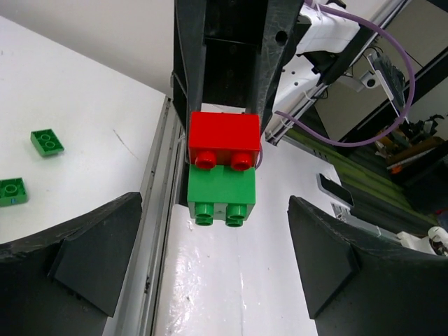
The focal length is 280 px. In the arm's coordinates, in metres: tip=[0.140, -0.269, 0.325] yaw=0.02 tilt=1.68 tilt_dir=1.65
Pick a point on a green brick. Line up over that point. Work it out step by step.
Green brick: at (220, 193)
Going straight down, the gripper lands at: (212, 200)
Error right in the picture ≈ -0.004 m
Error up in the picture ≈ -0.010 m, after correcting for the viewing angle (in raw pixels, the point is above the landing spot)
Picture right, in the arm's axes = (cos(yaw), sin(yaw)) = (cos(0.02), sin(0.02)) = (1.000, 0.020)
Picture up, in the arm's axes = (-sin(yaw), cos(yaw)) = (-0.020, 1.000)
Move = error right × picture right + error up × picture up = -0.004 × (1.000, 0.020) + (-0.010) × (-0.020, 1.000) = (-0.004, -0.010) m
Goal = tip + move = (0.140, -0.269) + (-0.004, -0.010) = (0.136, -0.279) m
Length of the move = √((-0.004)² + (-0.010)²) = 0.011 m
Lined up already (within 0.02 m)? 0.011 < 0.02, so yes
